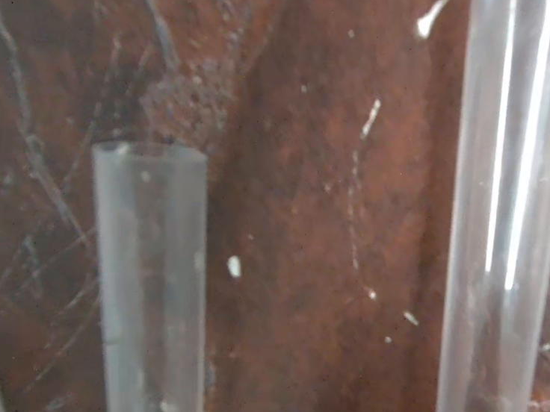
Can you tell how far the test tubes @ (x=510, y=283) is from the camera, in inches? 3
Can you tell how far the spot at pixel (x=497, y=179) is from the camera, in inches? 3
Can you tell how far the spot at pixel (x=483, y=46) is from the camera, in inches? 3
Can you tell how far the spot at pixel (x=172, y=64) is from the camera, in inches? 4
Can you tell how far the spot at pixel (x=349, y=70) is from the camera, in inches? 3
Can you tell how far the spot at pixel (x=197, y=402) is from the camera, in inches? 4
Checking: how far is the spot at pixel (x=123, y=145) from my camera right now, in inches? 4
